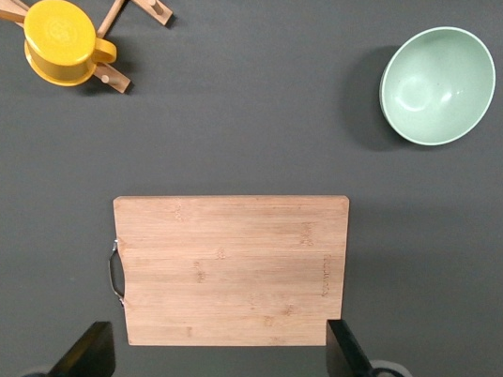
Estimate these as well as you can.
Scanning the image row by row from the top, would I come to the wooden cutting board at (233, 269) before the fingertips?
Yes.

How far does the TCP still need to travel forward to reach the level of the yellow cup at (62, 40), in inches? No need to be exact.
9 in.

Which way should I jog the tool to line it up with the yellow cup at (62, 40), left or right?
Left, as far as I can tell.

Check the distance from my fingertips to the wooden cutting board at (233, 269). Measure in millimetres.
About 372 mm from the wooden cutting board at (233, 269).

